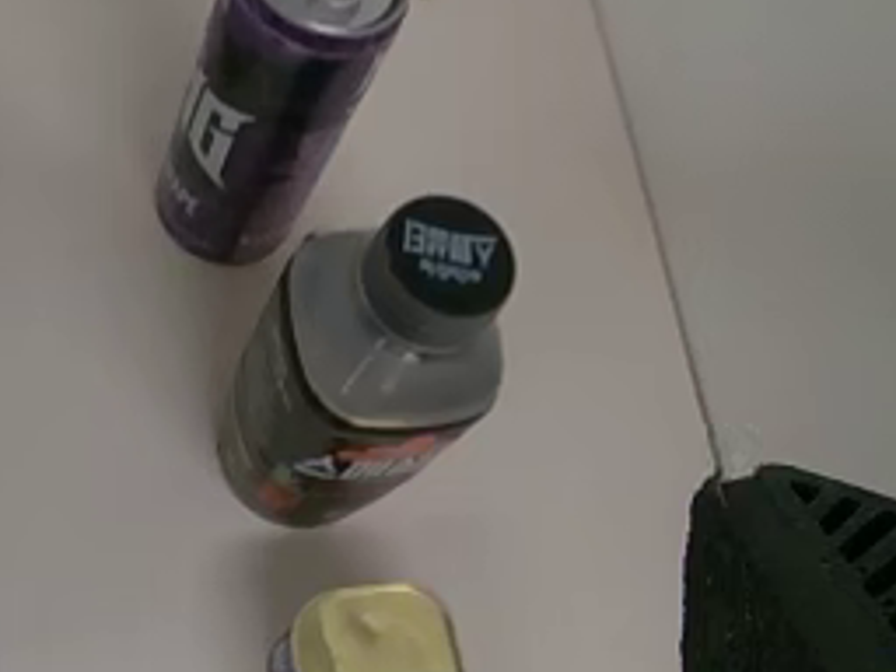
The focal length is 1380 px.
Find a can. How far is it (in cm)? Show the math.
Position in the image: (309, 1)
Edge pixels: (205, 43), (349, 115)
Size in pixels = sqrt((349 - 205)^2 + (115 - 43)^2) = 161 px
Actual size ≈ 5.1 cm
Depth = focal length * actual size / size in pixels = 1380 * 5.1 / 161 = 43.7 cm
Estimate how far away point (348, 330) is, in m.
0.398
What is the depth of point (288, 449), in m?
0.442
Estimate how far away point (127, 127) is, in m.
0.556
